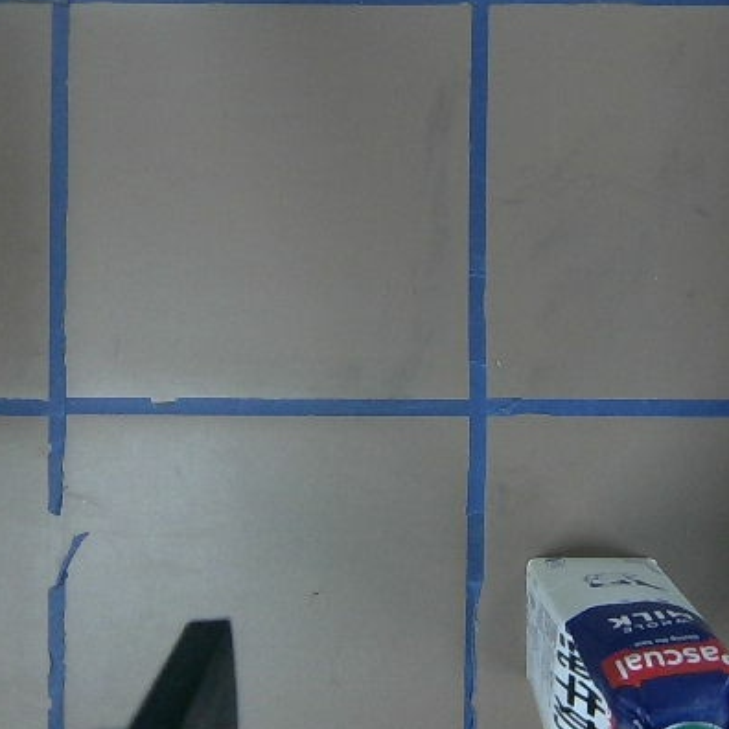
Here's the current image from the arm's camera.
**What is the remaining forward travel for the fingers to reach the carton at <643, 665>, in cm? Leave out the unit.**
16.8

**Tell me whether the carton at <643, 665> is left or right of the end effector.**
right

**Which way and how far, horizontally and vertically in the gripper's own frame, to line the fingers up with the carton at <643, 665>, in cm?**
right by 7.3, then down by 9.2

